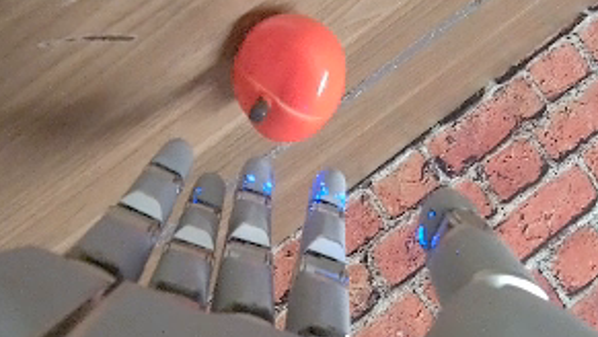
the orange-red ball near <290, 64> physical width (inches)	2
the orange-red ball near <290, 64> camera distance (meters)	0.21
